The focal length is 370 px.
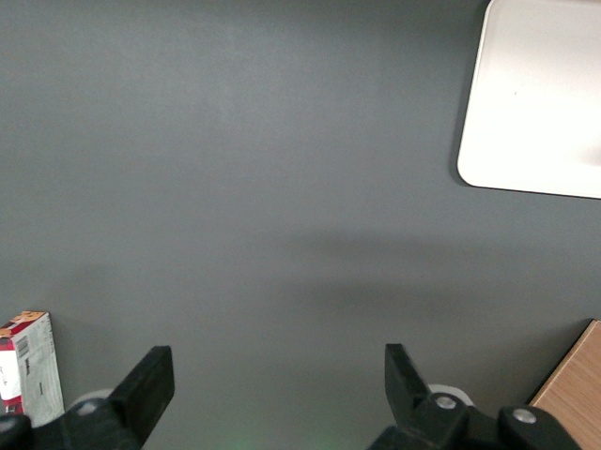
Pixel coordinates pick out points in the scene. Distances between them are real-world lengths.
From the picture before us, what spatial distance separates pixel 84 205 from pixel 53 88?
6.67 inches

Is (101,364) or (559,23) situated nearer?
(559,23)

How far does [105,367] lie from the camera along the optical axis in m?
0.617

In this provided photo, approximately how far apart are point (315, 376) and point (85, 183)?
481mm

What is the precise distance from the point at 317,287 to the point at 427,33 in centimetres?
40.2

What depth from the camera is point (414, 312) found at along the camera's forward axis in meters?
0.597

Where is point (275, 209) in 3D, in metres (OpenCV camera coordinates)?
(-0.042, -0.031, 0.555)

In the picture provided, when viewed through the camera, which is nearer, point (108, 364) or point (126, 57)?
point (126, 57)

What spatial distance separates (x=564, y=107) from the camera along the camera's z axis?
522 mm

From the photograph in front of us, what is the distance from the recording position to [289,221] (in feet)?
1.836

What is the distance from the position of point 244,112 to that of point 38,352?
49.5 centimetres

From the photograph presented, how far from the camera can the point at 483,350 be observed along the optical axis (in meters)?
0.615

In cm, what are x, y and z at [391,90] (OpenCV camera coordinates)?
(12.5, -19.9, 51.7)

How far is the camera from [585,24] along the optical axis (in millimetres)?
498

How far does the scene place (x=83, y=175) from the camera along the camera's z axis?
1.773 feet

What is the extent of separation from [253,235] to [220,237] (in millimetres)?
51

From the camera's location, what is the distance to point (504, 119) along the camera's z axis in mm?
525

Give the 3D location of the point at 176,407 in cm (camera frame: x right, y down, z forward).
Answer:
(-22.3, 31.2, 63.6)

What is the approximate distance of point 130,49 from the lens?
50.0cm

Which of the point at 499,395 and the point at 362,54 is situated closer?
the point at 362,54

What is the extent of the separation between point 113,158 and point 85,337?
305mm
